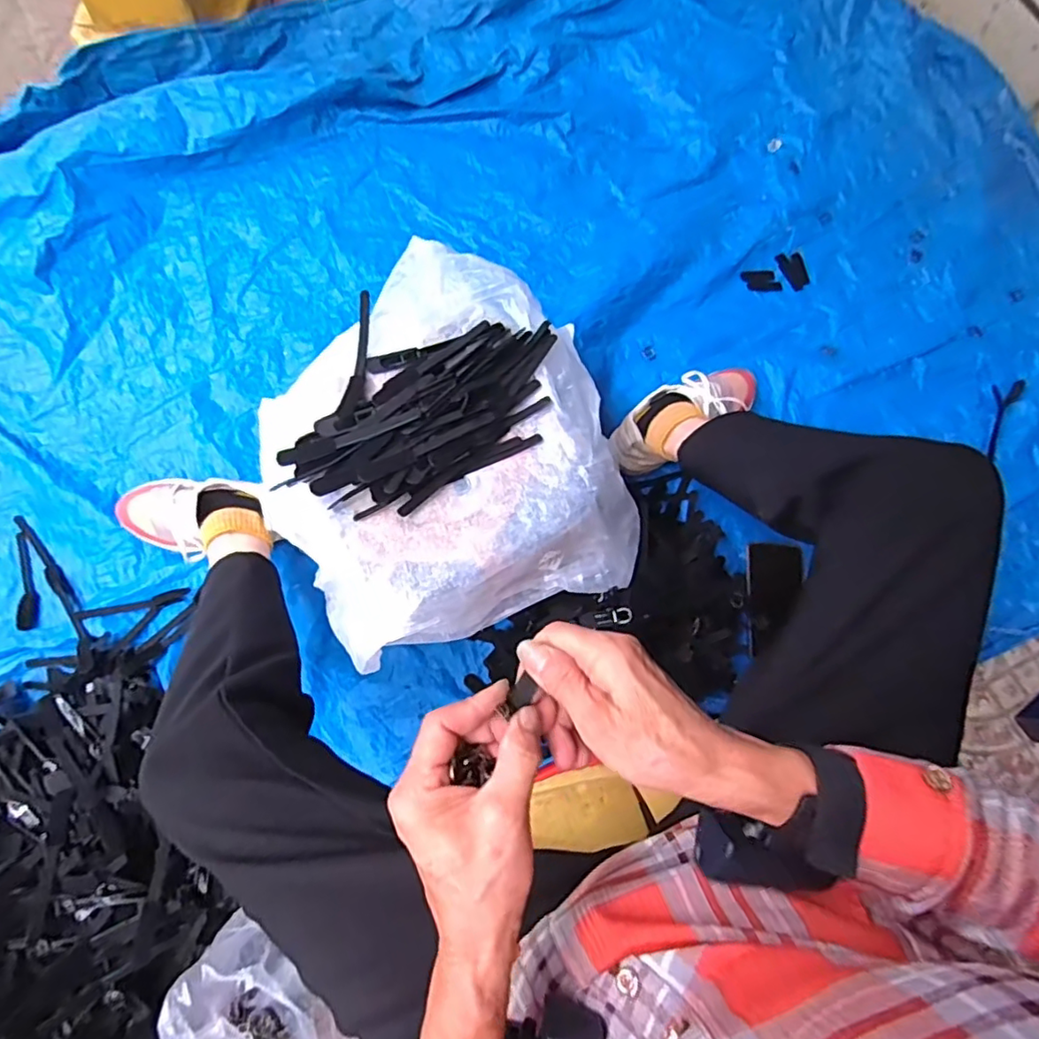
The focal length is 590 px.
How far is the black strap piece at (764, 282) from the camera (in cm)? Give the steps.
Edge pixels: (744, 283), (780, 281)
True size ≈ 5.8 cm
Apparent size = √((780 - 744)² + (283 - 281)²) = 36 px
Depth = focal length × true size / apparent size = 590 × 5.8 / 36 = 95.1 cm
